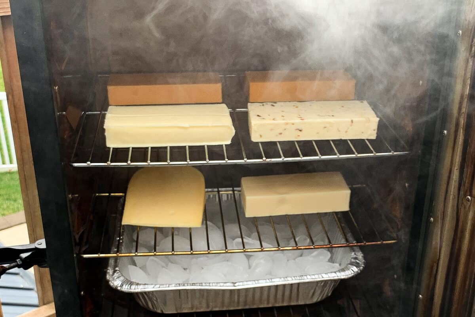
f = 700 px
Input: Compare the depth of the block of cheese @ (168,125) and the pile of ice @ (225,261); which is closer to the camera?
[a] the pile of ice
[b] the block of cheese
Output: b
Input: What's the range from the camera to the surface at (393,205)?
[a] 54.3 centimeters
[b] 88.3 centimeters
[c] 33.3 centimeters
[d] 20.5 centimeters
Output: b
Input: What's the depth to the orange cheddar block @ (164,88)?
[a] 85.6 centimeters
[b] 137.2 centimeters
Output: a
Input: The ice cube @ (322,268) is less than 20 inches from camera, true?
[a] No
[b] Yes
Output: a
